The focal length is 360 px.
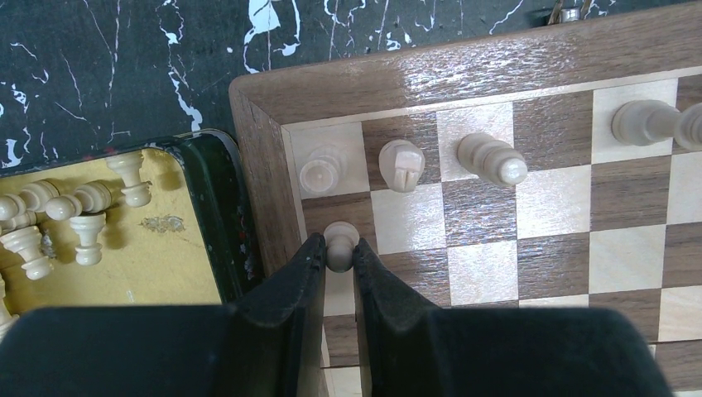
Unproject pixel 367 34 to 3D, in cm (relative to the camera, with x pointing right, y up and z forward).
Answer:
(1.1, 7.6, 16.2)

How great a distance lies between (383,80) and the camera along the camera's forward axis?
143mm

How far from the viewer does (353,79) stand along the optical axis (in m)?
0.144

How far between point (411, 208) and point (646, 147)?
0.097 metres

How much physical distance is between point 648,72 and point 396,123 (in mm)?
97

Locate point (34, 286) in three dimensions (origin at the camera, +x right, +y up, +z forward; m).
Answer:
(-0.181, -0.049, 0.206)

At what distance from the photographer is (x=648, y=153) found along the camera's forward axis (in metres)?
0.143

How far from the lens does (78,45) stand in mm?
172

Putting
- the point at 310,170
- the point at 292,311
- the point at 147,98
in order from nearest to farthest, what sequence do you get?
the point at 292,311, the point at 310,170, the point at 147,98

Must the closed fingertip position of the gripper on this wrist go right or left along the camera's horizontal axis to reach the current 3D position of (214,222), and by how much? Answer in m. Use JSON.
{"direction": "left", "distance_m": 0.048}

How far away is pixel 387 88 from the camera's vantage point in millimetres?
144

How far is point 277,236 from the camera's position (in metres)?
0.164

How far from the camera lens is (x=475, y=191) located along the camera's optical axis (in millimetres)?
152

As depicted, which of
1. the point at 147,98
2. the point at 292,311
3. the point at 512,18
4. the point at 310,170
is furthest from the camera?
the point at 147,98

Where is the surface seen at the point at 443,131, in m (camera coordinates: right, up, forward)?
(0.040, 0.029, 0.147)

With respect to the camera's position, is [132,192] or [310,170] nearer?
[310,170]

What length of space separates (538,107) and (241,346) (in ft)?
0.478

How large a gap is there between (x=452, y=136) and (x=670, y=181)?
3.58 inches

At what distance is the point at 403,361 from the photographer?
47 mm

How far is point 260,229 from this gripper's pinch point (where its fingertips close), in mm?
39

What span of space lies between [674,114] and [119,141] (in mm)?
235

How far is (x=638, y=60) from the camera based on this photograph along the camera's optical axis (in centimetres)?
13.5

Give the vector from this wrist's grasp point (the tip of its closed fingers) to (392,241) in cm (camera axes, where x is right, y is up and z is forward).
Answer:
(2.4, 0.0, 1.1)

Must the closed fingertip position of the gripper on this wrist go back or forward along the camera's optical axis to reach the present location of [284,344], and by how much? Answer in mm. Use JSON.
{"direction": "back", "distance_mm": 101}

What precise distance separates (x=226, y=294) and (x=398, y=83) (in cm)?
10.9

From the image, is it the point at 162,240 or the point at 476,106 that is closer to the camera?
the point at 476,106
